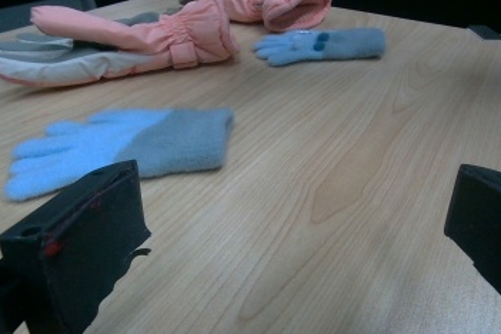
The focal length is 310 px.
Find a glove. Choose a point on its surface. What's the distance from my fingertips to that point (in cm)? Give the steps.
Where the fingertips would meet: at (291, 183), depth ≈ 11.4 cm
Glove: at (284, 49), depth ≈ 31.7 cm
Ahead = object depth - fingertip depth = 31.7 - 11.4 = 20.3 cm
Right of the fingertips ≈ 1.0 cm
Down from the fingertips ≈ -12.4 cm
Distance = √(ahead² + right² + down²) = √(20.3² + 1.0² + (-12.4)²) = 23.8 cm
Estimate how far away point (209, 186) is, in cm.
17.8
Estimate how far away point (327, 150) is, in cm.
20.2
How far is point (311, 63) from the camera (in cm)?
30.6
